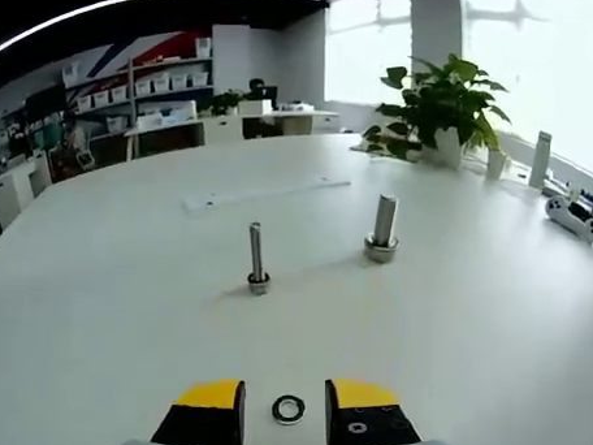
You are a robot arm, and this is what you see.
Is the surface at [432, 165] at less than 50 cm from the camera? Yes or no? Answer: no
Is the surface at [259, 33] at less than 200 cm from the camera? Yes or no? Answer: no
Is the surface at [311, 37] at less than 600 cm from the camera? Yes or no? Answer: yes
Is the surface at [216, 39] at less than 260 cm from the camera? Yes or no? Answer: no
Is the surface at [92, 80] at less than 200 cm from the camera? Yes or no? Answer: no
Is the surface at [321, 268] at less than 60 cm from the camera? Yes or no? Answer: yes
